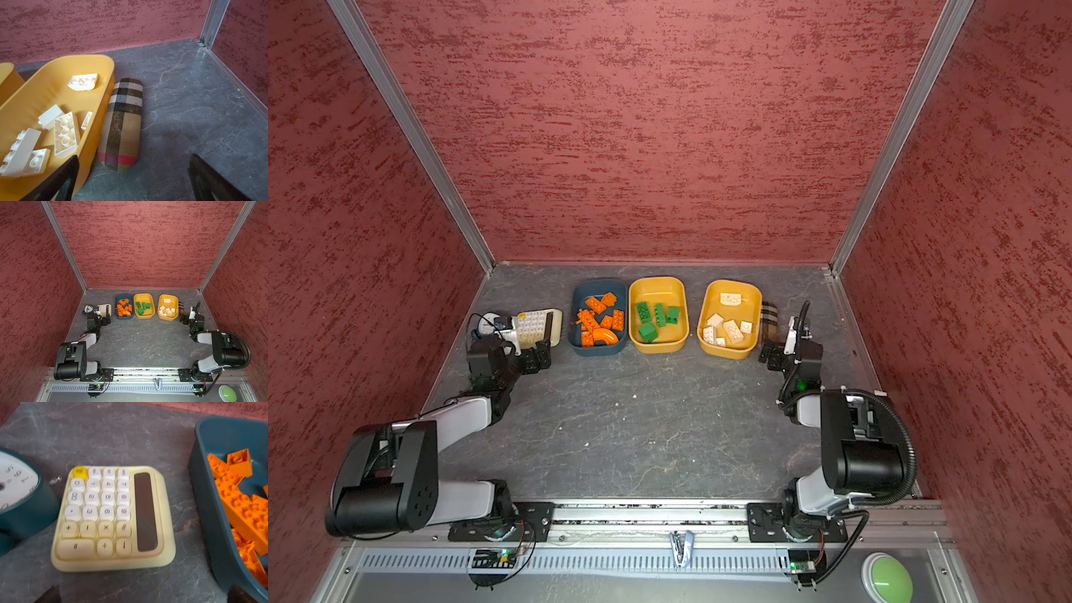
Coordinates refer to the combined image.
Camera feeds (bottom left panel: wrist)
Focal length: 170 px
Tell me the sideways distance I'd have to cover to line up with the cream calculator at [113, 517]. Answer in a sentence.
I need to move sideways to line up with the cream calculator at [113, 517], and the move is 0.034 m to the left.
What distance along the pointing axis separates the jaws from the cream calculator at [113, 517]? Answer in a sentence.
The gripper's remaining advance to be level with the cream calculator at [113, 517] is 0.095 m.
